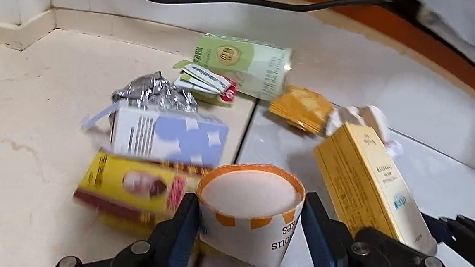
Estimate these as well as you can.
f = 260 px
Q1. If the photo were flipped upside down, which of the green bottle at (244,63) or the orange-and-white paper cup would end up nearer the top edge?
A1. The orange-and-white paper cup

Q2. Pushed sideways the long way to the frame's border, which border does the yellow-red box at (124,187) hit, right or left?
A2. Right

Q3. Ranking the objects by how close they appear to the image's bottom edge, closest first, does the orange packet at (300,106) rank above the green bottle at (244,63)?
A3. Yes

